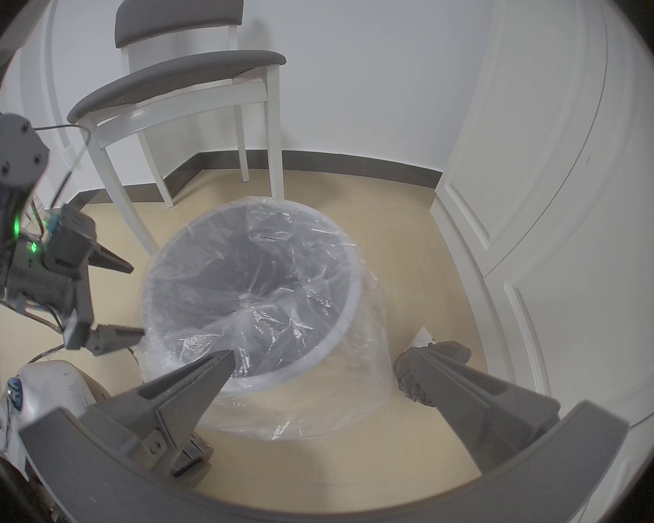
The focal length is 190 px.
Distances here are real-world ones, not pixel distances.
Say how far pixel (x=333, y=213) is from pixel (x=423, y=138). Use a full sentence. Measured in 3D, the distance from pixel (x=333, y=213) to pixel (x=423, y=138) is 20.7 in.
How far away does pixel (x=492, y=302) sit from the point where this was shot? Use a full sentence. Relative to the camera, pixel (x=492, y=302) sits at a depth of 14.2 in.
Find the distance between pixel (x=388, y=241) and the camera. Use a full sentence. Pixel (x=388, y=241) sits 22.6 in from the camera.
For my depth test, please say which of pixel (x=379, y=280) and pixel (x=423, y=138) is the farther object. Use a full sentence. Comparing pixel (x=423, y=138) and pixel (x=379, y=280), the more distant object is pixel (x=423, y=138).
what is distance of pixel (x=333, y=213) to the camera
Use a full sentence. The image puts pixel (x=333, y=213) at a depth of 25.0 in.
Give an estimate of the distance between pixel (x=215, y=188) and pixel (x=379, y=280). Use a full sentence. Pixel (x=215, y=188) and pixel (x=379, y=280) are 28.6 in apart.
